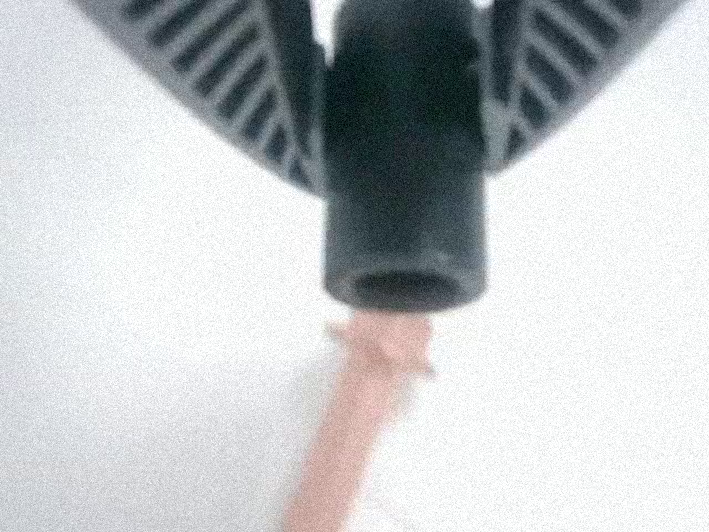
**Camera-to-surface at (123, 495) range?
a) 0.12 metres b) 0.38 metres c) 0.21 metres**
c

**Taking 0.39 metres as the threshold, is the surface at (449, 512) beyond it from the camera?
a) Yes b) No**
b

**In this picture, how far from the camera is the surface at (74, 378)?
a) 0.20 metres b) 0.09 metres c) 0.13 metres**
a

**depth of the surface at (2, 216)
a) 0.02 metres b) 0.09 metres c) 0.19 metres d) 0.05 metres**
c

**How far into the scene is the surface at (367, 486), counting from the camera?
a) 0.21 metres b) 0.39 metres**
a

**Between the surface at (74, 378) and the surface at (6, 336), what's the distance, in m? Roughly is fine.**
0.03 metres

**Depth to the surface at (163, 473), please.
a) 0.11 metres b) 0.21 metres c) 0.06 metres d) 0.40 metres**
b

